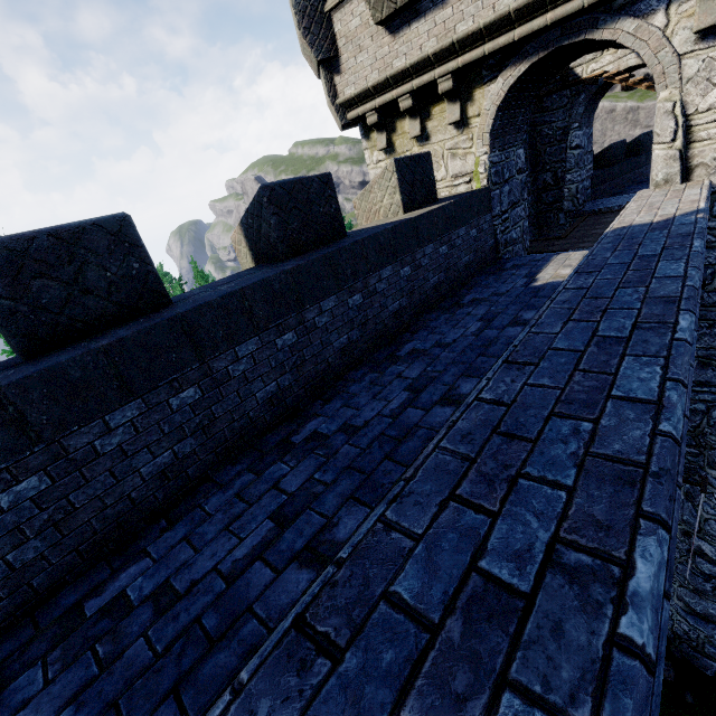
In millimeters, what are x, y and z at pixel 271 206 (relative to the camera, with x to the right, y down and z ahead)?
(-1147, -2005, 4734)

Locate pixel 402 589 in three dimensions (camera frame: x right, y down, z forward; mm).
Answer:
(151, 790, 1224)

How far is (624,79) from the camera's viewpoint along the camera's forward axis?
35.7 ft

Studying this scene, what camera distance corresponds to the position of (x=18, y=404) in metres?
2.65

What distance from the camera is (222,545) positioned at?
9.67 ft

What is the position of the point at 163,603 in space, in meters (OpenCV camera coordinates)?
(-1.42, 1.79, 2.62)

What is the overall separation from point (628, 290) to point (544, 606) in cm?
275

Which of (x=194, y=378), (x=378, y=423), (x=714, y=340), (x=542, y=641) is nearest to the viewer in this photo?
(x=542, y=641)

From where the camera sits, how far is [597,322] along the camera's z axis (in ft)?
8.32

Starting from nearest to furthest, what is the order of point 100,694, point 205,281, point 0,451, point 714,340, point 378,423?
point 100,694, point 0,451, point 378,423, point 714,340, point 205,281

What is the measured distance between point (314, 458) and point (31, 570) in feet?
7.76

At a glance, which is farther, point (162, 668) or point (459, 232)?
point (459, 232)

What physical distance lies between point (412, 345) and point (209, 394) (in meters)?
3.05

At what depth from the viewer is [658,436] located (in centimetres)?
152

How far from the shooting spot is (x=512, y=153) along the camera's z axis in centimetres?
867

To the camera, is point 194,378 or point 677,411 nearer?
point 677,411

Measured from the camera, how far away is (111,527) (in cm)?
318

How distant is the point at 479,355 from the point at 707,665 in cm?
1116

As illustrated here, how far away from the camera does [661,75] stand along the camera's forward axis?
571cm

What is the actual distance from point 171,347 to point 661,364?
3.72 meters

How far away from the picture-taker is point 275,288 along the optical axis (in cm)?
418

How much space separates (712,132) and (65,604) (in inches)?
397

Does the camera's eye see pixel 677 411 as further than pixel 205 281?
No
